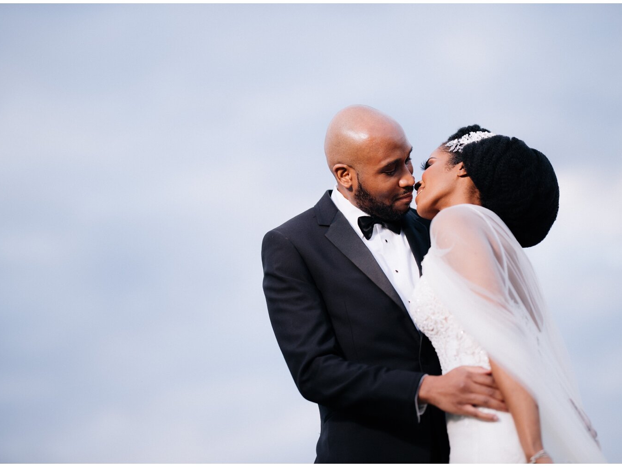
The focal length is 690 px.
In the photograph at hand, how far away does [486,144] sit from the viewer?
12.8 feet

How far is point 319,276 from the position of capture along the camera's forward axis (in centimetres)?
397

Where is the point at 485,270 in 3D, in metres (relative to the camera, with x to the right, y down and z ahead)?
(0.85, 0.18, 3.35)

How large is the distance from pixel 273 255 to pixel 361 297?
58cm

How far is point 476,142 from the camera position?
4000mm

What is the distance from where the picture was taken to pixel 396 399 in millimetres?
3430

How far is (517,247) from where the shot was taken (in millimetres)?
3675

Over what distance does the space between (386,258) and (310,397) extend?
1011 millimetres

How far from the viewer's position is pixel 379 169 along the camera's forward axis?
14.5 feet

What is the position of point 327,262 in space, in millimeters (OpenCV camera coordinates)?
(99, 168, 4019)

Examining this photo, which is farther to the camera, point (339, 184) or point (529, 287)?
point (339, 184)

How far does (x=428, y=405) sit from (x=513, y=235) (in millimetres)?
1050

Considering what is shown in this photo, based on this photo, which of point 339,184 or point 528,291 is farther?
point 339,184

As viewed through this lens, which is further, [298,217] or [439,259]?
[298,217]

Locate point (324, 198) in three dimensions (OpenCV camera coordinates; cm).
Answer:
(9, -23, 450)

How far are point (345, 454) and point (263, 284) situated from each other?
1063mm

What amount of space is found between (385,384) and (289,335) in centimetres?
64

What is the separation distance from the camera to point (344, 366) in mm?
3577

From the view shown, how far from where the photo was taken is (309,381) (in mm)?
3668

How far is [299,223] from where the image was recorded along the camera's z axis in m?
4.21

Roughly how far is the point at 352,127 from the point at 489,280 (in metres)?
1.64
